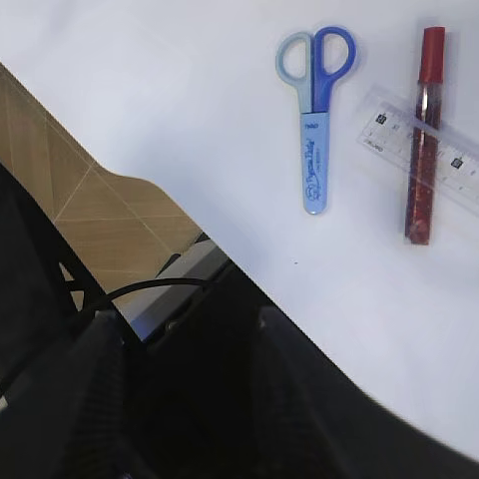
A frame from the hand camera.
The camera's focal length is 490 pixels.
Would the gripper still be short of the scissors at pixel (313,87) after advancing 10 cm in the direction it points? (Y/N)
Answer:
Y
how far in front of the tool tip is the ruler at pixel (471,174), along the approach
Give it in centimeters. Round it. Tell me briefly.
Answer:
16 cm along the approach axis.
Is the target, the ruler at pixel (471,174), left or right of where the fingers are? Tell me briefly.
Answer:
Going by the photo, right.
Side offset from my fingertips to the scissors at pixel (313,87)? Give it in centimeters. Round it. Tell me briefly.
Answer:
It's 9 cm to the right.
